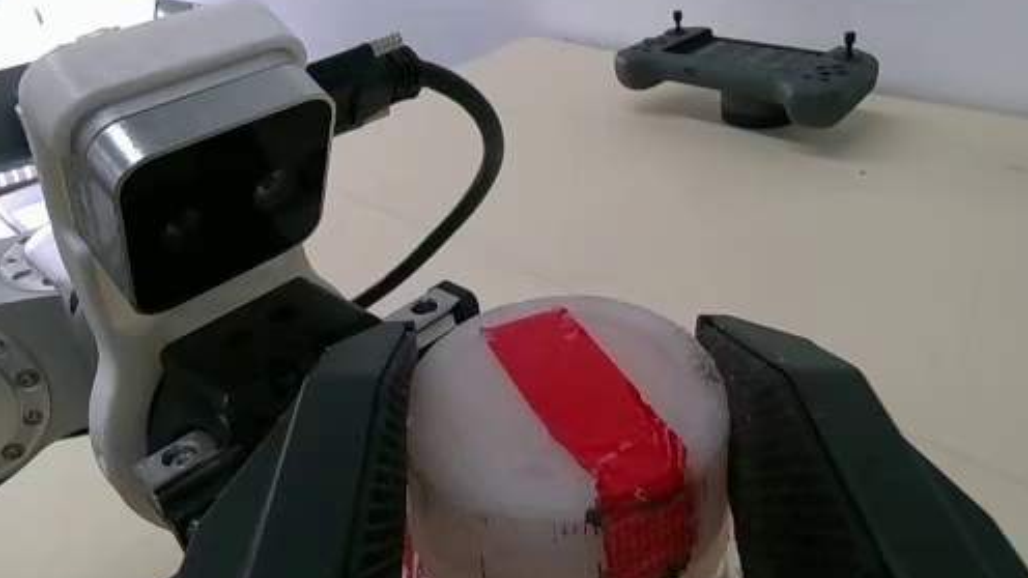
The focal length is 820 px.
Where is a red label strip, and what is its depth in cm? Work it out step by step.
Location: (589, 405)
Endpoints: (547, 310), (671, 577)
Apparent span = √((671 - 547)² + (577 - 310)²) = 294 px
Physical span ≈ 3.2 cm
Distance = focal length × physical span / apparent span = 820 × 3.2 / 294 = 8.9 cm
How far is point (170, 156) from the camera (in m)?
0.13
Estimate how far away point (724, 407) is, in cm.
8.6
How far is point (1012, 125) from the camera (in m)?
0.59
